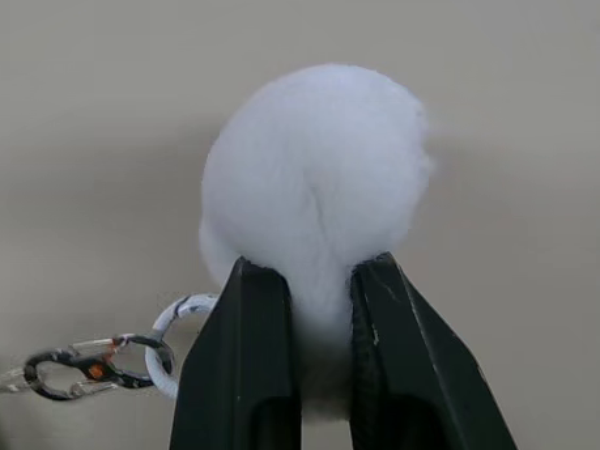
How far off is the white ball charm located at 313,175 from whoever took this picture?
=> 75mm.
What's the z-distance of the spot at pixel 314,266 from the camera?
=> 74mm.
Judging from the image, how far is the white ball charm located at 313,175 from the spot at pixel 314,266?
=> 13mm.
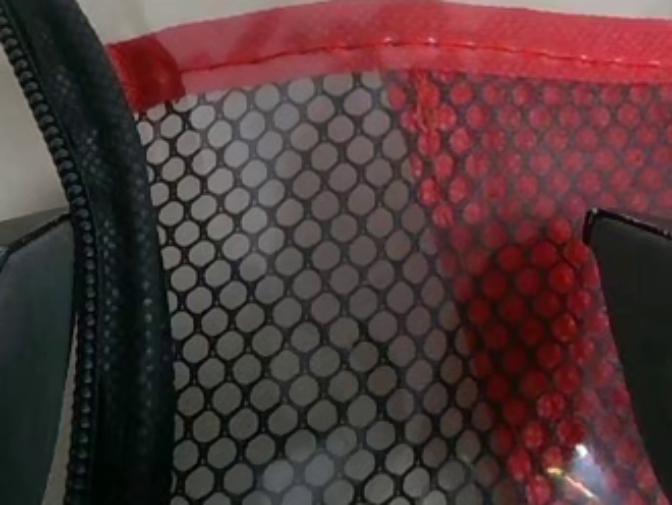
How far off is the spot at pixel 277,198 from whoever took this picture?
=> 105mm.
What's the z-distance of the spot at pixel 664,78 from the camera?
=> 124mm.
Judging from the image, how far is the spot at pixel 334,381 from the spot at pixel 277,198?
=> 24mm.
